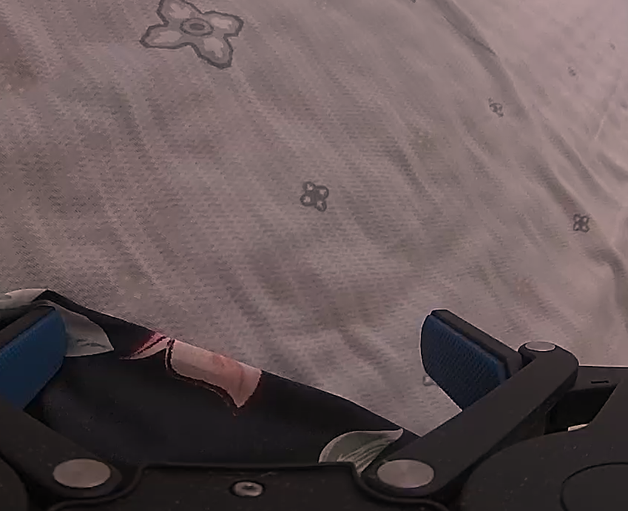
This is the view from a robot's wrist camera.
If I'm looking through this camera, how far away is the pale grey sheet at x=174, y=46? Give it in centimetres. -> 18.7 cm
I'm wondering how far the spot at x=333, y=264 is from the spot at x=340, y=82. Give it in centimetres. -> 8.3 cm
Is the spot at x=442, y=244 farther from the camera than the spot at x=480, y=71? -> no
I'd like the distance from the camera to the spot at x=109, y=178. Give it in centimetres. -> 15.7 cm
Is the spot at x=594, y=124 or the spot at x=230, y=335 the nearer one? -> the spot at x=230, y=335
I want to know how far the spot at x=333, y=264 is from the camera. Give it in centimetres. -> 19.0 cm
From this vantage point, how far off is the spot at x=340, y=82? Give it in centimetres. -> 22.5 cm
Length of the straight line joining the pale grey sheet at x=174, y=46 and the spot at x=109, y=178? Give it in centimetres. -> 6.2 cm
